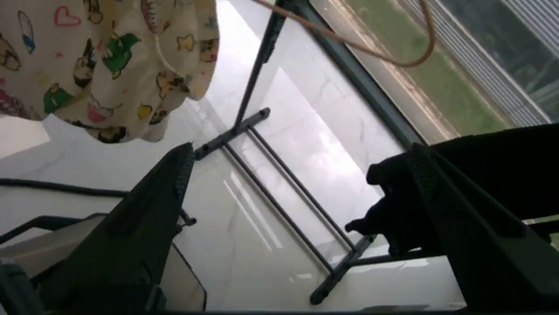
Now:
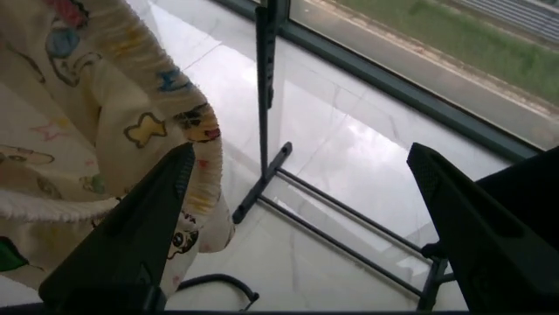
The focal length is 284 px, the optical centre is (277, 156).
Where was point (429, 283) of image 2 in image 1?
[341, 265]
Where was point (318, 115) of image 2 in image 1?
[303, 96]
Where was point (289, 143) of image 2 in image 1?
[268, 109]
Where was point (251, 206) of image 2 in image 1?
[215, 149]
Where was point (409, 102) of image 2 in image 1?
[382, 116]
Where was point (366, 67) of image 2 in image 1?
[358, 73]
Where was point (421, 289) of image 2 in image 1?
[333, 267]
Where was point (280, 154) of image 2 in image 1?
[257, 115]
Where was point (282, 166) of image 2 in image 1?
[255, 126]
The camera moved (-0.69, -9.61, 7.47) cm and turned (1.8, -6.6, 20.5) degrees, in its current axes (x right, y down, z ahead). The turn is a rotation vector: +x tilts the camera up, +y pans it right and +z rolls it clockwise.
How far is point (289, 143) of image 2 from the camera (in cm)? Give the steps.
In image 1: (268, 109)
Lens distortion: small
Corrected for the turn = (268, 109) rotated by (-1.8, 6.6, -20.5) degrees = (286, 118)
Shift in y = 118 - 143 = -25 px
Pixels from centre = 118 - 156 = -38 px
Depth = (focal length × move down - pixels from centre × move ahead) / shift = (284 × (-9.61) - (-38) × 7.47) / (-25) = (-2729.24 - (-283.86)) / (-25) = -2445.38 / (-25) = 97.8 cm
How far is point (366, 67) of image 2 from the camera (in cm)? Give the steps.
In image 1: (358, 73)
Lens distortion: small
Corrected for the turn = (358, 73) rotated by (-1.8, 6.6, -20.5) degrees = (359, 50)
Shift in y = 50 - 67 = -17 px
Pixels from centre = 50 - 156 = -106 px
Depth = (focal length × move down - pixels from centre × move ahead) / shift = (284 × (-9.61) - (-106) × 7.47) / (-17) = (-2729.24 - (-791.82)) / (-17) = -1937.42 / (-17) = 114.0 cm
